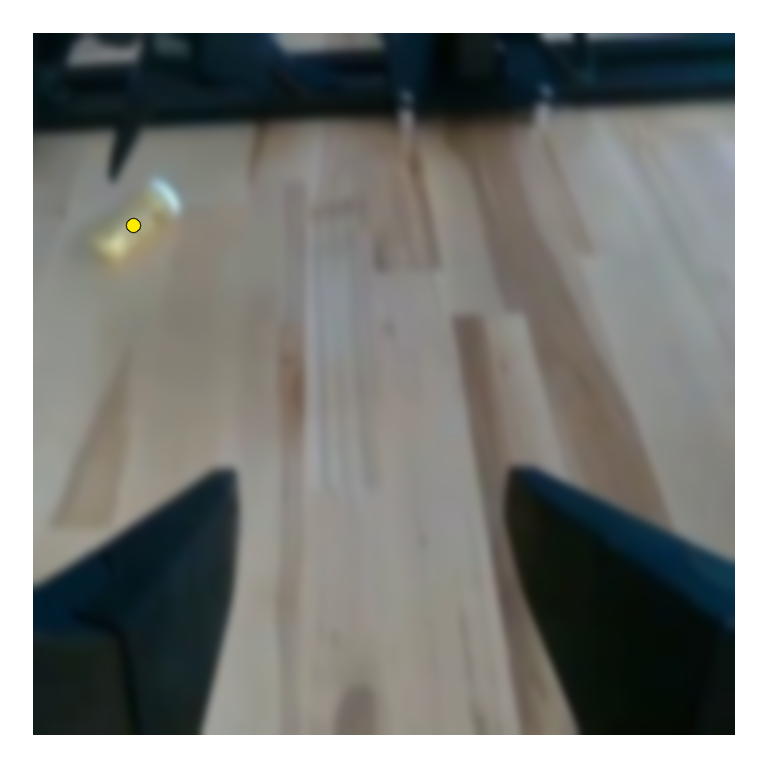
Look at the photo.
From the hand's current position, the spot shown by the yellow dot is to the left.
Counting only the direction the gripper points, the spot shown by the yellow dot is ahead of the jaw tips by 34.4 cm.
